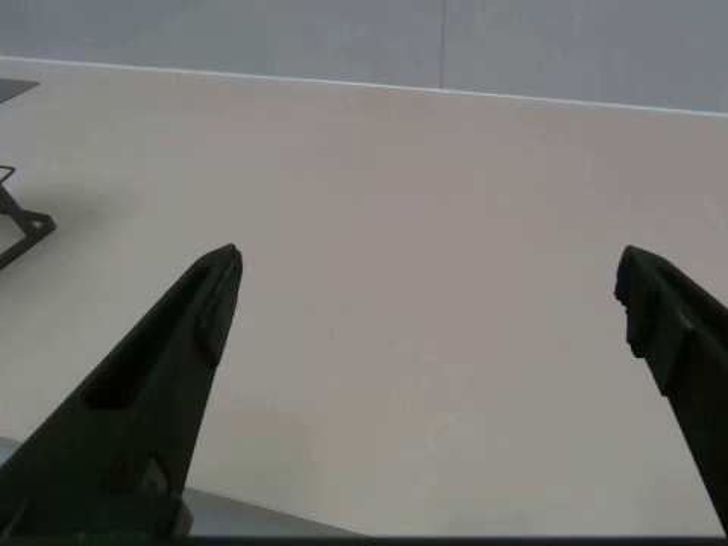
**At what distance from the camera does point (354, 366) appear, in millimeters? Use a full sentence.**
The depth of point (354, 366) is 344 mm.

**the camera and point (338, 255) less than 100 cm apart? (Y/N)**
Y.

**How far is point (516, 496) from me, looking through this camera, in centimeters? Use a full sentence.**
Point (516, 496) sits 27.3 cm from the camera.

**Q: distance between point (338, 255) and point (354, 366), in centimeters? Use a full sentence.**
The real-world distance between point (338, 255) and point (354, 366) is approximately 11.5 cm.

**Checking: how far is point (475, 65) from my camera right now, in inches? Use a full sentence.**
Measured from the camera, point (475, 65) is 25.7 in away.

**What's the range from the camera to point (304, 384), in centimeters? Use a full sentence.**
Seen from the camera, point (304, 384) lies at a depth of 33.6 cm.

